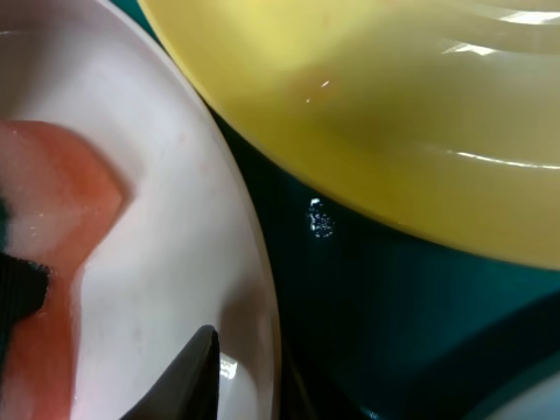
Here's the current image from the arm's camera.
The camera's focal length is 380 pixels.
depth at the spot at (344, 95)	88 millimeters
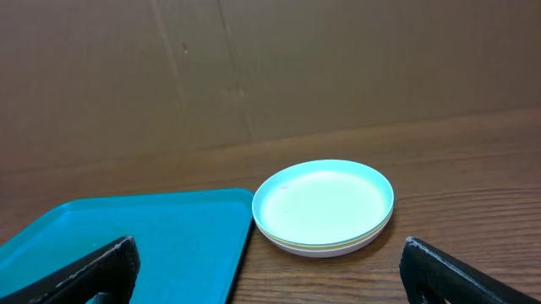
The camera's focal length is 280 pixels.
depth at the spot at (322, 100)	587 millimeters
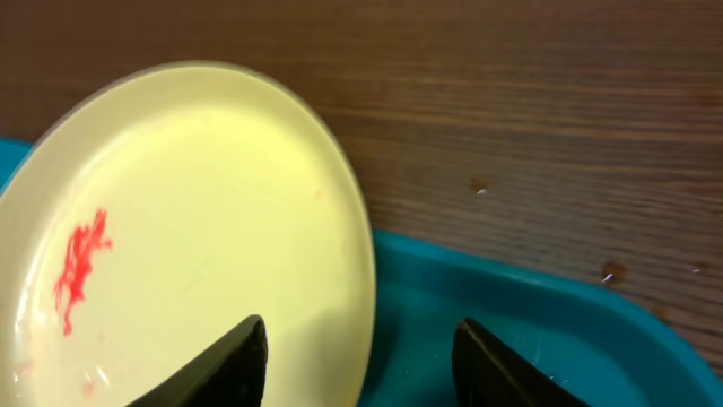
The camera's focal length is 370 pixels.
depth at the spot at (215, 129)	165 millimeters
